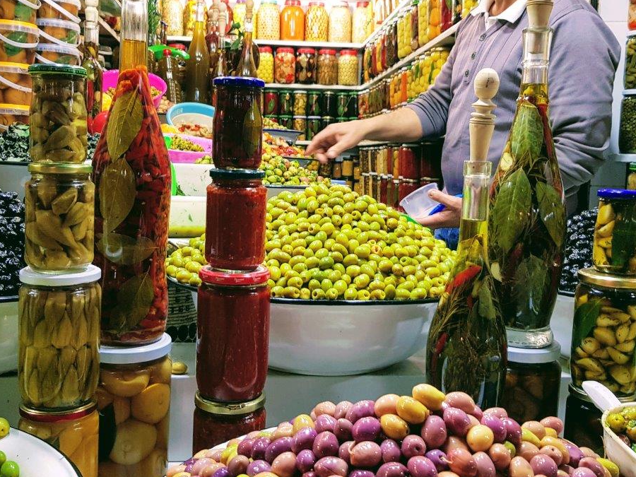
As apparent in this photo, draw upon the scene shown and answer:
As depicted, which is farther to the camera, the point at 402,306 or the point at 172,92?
the point at 172,92

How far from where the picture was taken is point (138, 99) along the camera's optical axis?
0.77 m

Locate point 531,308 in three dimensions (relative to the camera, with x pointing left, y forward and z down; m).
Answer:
(-0.27, 0.83, 0.09)

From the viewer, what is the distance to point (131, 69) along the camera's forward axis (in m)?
0.78

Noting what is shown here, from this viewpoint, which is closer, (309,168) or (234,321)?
(234,321)

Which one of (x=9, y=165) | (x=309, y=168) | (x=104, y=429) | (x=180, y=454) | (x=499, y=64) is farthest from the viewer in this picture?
(x=309, y=168)

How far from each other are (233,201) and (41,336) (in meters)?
0.25

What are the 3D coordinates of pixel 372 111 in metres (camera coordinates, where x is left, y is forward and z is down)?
(-0.51, 6.10, -1.19)

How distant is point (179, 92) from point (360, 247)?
9.86 feet

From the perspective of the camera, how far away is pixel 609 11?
2.87 metres

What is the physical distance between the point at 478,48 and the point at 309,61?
4.53m

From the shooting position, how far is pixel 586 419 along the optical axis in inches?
33.0

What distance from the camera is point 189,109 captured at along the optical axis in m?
2.87

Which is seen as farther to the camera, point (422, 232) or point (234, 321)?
point (422, 232)

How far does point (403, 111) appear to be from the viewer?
2.80 m

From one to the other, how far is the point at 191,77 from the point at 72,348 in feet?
10.4

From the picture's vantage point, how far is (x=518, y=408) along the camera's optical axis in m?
0.83

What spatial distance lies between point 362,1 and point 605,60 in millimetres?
6174

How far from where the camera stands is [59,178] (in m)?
0.67

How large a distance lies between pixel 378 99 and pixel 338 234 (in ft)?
15.9

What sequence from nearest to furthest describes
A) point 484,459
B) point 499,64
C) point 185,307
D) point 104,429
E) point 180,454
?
point 484,459 → point 104,429 → point 180,454 → point 185,307 → point 499,64

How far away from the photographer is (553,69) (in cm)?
216

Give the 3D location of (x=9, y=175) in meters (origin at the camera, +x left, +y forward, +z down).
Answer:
(0.80, 1.68, -0.16)
